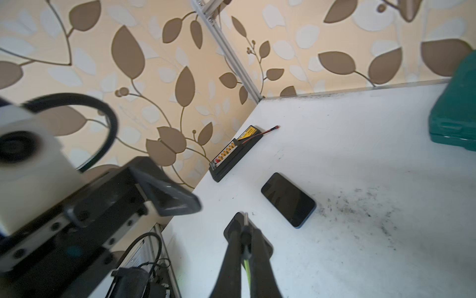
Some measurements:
The physical width of the phone at (293,203) comes out to 70mm.
